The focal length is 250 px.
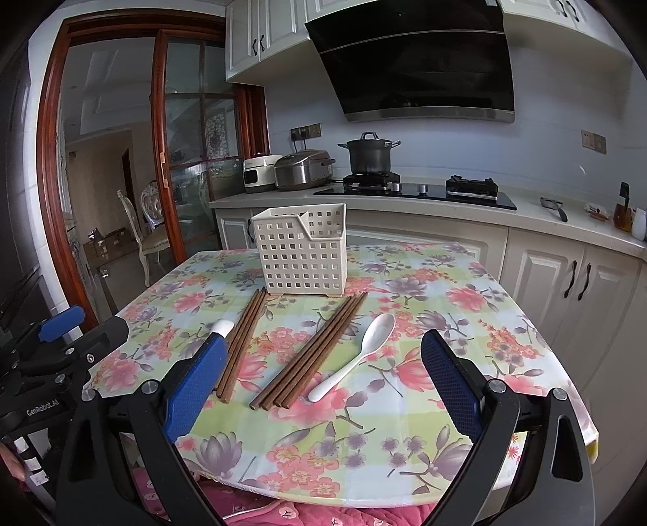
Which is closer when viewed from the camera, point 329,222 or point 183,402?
point 183,402

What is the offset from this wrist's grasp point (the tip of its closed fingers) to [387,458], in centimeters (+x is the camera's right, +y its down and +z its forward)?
(5.5, 13.3, 4.0)

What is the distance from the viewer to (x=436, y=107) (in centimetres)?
92.9

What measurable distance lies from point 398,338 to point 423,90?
1141 mm

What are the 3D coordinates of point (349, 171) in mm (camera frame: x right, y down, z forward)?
(148, -589, 1448)

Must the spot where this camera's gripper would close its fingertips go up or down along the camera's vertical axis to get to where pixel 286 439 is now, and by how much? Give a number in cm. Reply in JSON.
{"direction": "down", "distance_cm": 12.8}

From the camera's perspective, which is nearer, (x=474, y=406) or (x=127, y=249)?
(x=474, y=406)

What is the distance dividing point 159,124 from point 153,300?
4.079 feet

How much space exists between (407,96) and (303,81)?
788 mm

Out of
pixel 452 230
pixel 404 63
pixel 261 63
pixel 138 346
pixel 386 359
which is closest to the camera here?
pixel 386 359

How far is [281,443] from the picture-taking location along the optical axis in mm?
192

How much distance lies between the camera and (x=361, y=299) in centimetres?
41.6

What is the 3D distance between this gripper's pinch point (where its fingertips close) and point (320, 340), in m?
0.205

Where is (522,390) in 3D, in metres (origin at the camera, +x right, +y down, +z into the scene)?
(0.228, 0.141, 0.194)

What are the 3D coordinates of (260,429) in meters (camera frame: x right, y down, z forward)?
(-0.065, 0.162, 0.206)

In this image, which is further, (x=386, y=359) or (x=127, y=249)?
(x=127, y=249)

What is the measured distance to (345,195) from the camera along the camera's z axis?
93.9 centimetres

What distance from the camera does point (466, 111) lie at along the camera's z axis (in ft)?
2.825

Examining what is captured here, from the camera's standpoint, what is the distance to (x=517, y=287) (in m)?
0.639

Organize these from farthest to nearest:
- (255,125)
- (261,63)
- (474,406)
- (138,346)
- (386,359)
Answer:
(255,125), (261,63), (138,346), (386,359), (474,406)

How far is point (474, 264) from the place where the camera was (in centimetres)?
50.4

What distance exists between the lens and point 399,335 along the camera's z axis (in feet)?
1.069

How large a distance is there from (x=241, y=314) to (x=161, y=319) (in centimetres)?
17.3

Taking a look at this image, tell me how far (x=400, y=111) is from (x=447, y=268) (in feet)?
3.152

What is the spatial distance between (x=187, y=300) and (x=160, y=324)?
0.291ft

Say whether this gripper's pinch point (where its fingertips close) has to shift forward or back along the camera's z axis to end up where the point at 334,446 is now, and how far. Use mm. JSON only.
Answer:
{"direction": "forward", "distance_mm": 59}

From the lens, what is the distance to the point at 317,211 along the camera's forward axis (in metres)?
0.453
